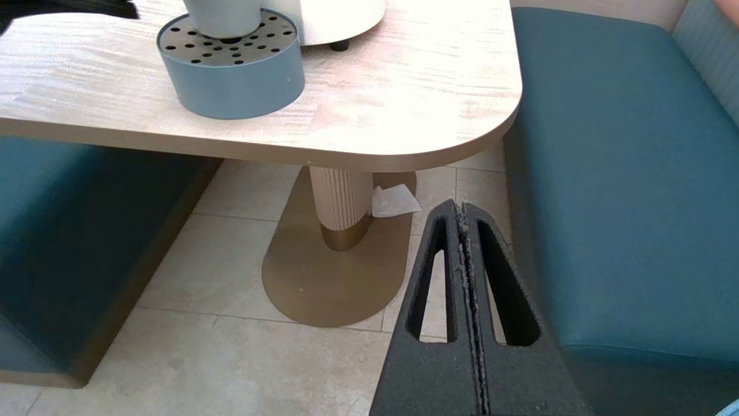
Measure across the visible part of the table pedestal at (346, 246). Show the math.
Real size ~ 37.9 cm
Endpoints: (273, 238), (407, 254)
Size in the image = sqrt((407 - 273)**2 + (254 - 238)**2) = 135 px
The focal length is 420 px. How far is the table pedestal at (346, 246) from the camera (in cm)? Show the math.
Distance = focal length * real size / size in the image = 420 * 37.9 / 135 = 117.9 cm
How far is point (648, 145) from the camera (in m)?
0.865
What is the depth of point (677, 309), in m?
0.616
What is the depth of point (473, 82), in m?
0.441
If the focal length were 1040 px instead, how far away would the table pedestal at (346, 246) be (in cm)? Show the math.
Distance = focal length * real size / size in the image = 1040 * 37.9 / 135 = 292.0 cm
